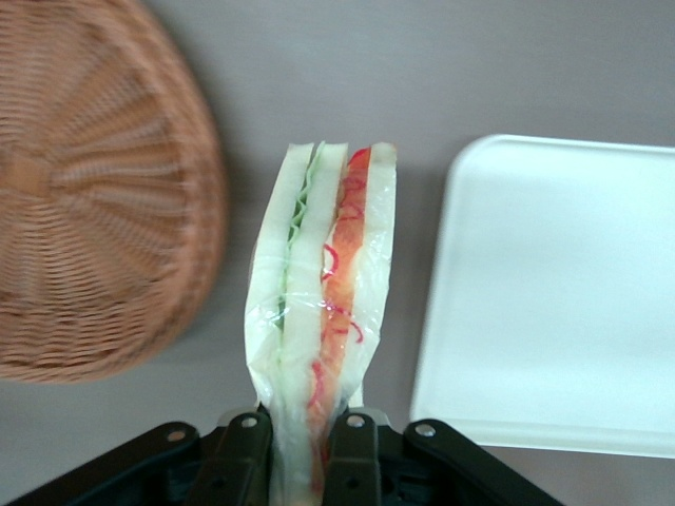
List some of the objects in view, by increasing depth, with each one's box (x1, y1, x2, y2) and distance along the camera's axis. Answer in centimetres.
brown wicker basket: [0, 0, 226, 382]; 28.7 cm
white plastic tray: [411, 136, 675, 458]; 33.1 cm

